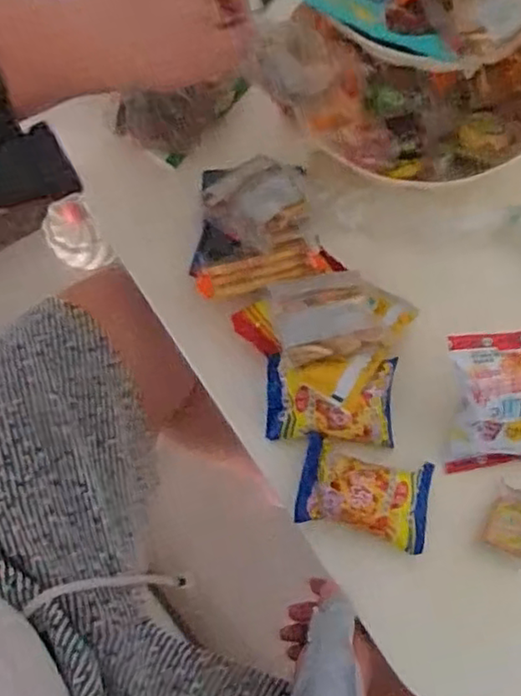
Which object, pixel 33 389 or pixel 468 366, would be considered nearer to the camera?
pixel 468 366

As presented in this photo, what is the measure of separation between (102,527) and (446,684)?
0.299 m

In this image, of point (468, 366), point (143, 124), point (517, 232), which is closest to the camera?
point (468, 366)

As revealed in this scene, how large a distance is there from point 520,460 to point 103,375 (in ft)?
1.196

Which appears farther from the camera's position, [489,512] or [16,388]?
[16,388]

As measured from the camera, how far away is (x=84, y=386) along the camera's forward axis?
59.3 centimetres

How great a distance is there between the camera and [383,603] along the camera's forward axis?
0.470 m

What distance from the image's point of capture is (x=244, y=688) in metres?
0.503

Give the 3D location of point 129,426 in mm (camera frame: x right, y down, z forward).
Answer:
(-113, 74, 604)

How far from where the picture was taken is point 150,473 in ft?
2.078

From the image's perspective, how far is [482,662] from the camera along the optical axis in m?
0.430

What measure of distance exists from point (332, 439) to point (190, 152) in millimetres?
299

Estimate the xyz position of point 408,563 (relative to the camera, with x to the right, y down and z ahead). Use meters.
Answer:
(0.115, 0.169, 0.481)

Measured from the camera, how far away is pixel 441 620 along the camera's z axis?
0.454m

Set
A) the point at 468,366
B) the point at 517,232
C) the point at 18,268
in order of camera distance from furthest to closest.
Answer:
the point at 18,268 → the point at 517,232 → the point at 468,366

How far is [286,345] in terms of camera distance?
1.628 ft

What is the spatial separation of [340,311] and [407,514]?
0.160 m

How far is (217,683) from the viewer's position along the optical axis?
0.500 metres

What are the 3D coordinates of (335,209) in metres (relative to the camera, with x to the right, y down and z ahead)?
(0.068, -0.114, 0.581)

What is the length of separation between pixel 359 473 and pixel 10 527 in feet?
0.865

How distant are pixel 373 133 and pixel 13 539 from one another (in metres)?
0.449

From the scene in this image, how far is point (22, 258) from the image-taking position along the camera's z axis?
47.91 inches

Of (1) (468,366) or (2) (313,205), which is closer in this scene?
(1) (468,366)
